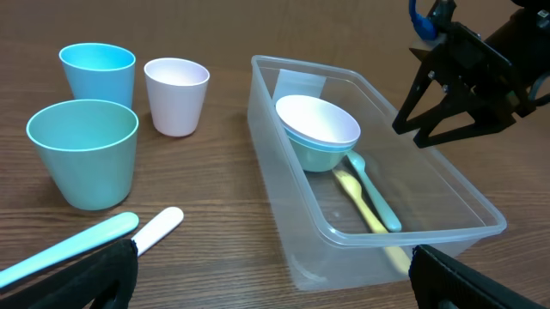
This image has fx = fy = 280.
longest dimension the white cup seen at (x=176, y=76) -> Somewhere around 10.1 cm.
